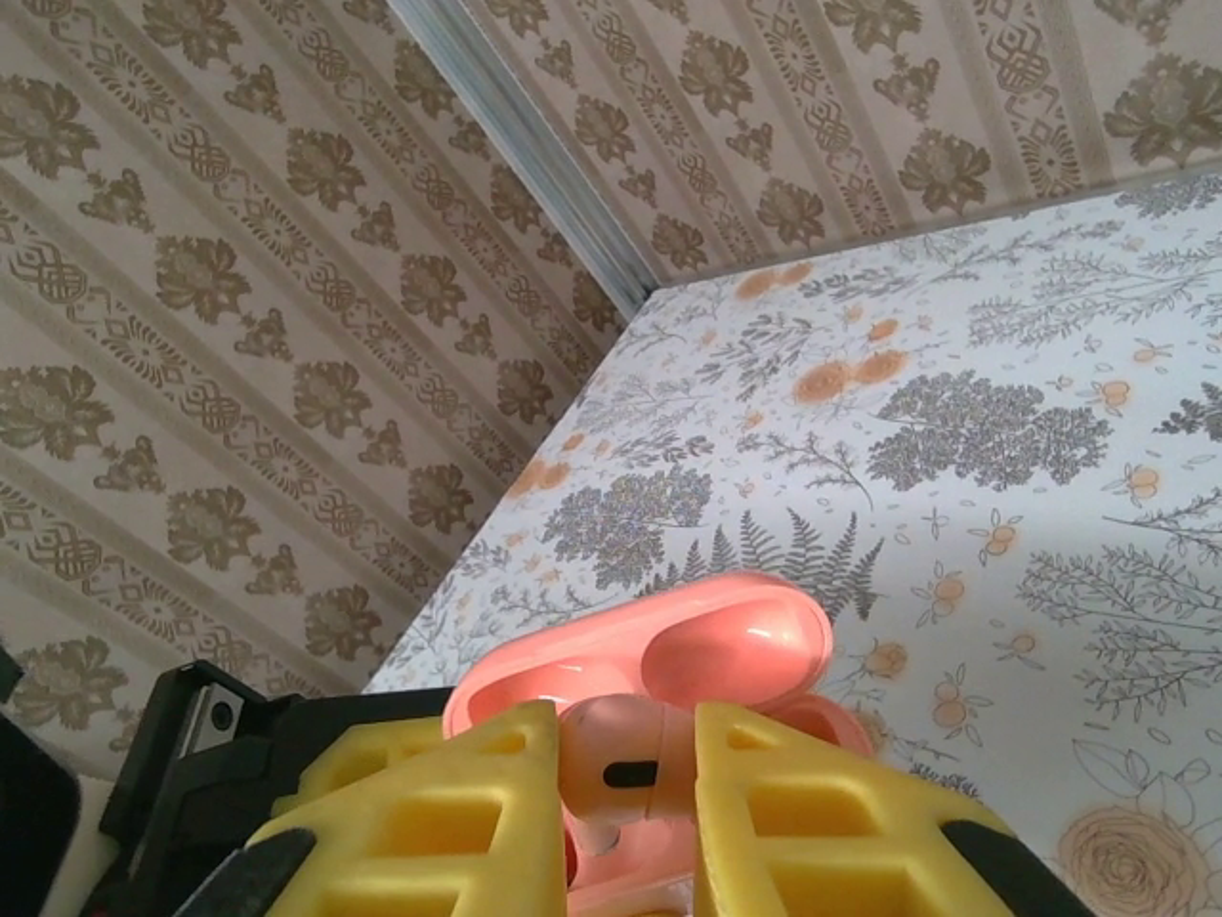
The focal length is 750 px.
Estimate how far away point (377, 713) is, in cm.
13.7
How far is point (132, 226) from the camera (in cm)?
54.6
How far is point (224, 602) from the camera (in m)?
0.592
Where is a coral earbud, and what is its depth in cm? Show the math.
Position in the image: (625, 744)
Endpoints: (628, 696), (628, 822)
Apparent size = 822 - 696 = 126 px
Physical size ≈ 1.4 cm
Depth = focal length · physical size / apparent size = 750 · 1.4 / 126 = 8.3 cm
